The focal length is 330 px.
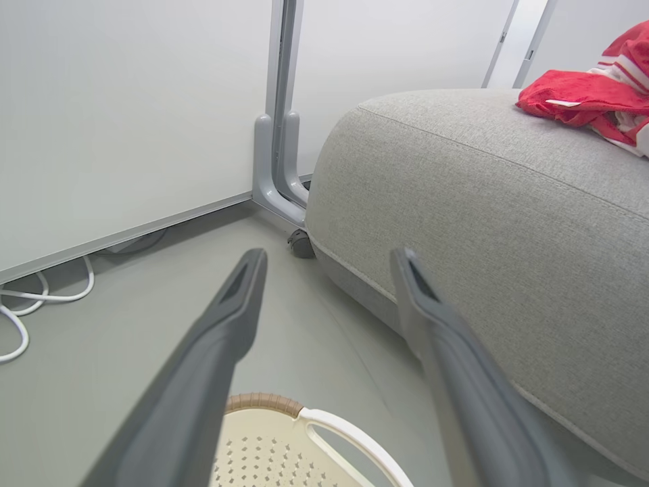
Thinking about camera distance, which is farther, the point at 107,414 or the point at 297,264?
the point at 297,264

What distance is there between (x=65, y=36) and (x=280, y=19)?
0.336 metres

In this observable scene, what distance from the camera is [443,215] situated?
1.165ft

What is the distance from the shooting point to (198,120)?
548 millimetres

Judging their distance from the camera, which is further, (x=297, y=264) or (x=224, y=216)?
(x=224, y=216)

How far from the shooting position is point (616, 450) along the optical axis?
297 mm

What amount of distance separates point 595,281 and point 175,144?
0.581 metres

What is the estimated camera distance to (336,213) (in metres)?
0.476

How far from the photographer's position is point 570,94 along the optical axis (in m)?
0.354

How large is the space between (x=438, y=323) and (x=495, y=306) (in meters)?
0.321

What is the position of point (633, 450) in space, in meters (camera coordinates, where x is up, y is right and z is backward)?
(-0.195, 0.289, -0.287)

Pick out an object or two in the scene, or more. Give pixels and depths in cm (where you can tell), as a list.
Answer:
- grey panel post (277,155): 73.9 cm
- small caster (299,244): 67.4 cm
- white cable (8,317)

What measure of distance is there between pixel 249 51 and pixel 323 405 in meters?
0.567

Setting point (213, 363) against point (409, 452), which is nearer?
point (213, 363)

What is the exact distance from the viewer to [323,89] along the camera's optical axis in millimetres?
729

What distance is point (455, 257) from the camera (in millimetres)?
357

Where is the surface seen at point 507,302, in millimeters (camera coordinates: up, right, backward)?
(-61, 187, -331)

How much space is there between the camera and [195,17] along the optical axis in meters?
0.463
